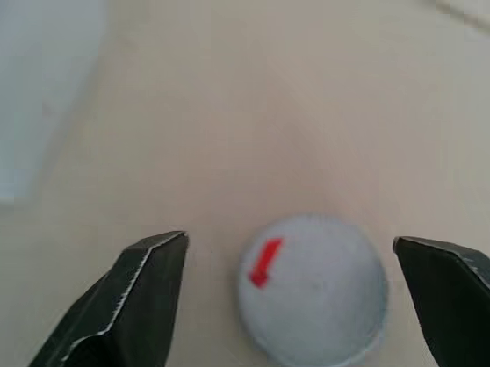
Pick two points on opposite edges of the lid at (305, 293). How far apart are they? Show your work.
Real size ≈ 4.7 cm
Opposite edges: (238, 293), (387, 293)
Size in pixels = 387 - 238 = 149 px
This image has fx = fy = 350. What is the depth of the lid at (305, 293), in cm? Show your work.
Depth = focal length × real size / size in pixels = 350 × 4.7 / 149 = 11.0 cm
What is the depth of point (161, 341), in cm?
7.5
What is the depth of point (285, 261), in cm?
11.3
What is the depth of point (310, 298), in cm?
10.8
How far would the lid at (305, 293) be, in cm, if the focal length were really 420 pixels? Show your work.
Depth = focal length × real size / size in pixels = 420 × 4.7 / 149 = 13.2 cm
